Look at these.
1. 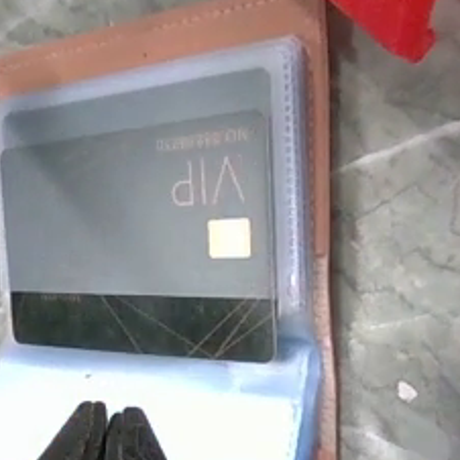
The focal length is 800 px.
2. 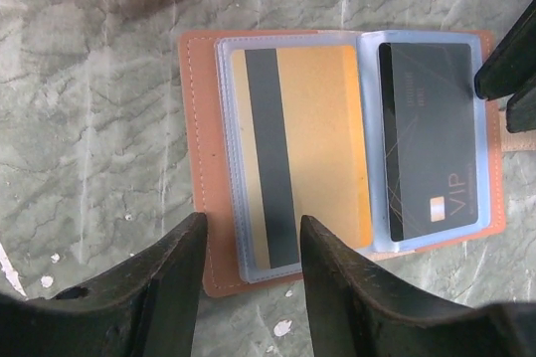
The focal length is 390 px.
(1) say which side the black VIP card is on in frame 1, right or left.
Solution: Left.
